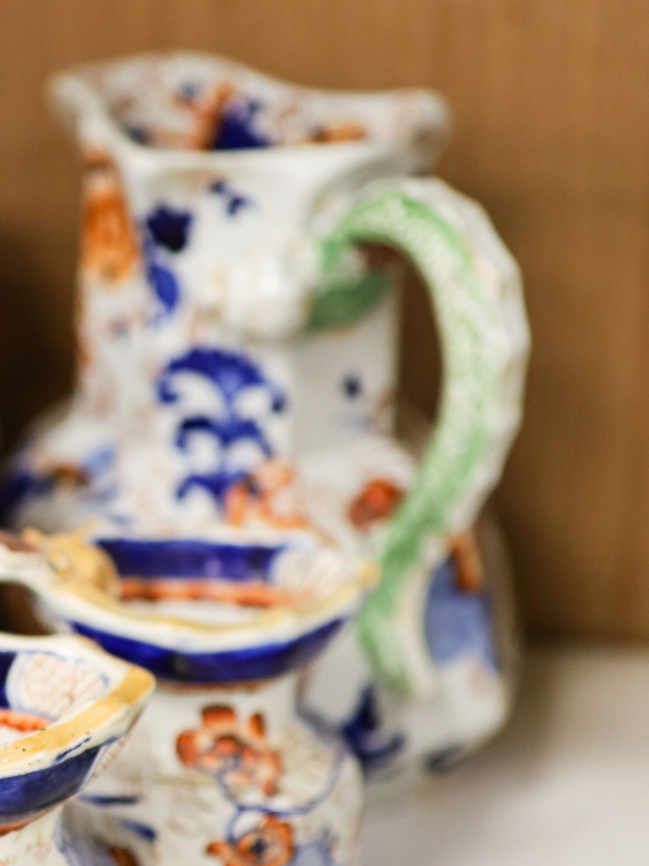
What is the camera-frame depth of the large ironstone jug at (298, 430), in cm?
71.7
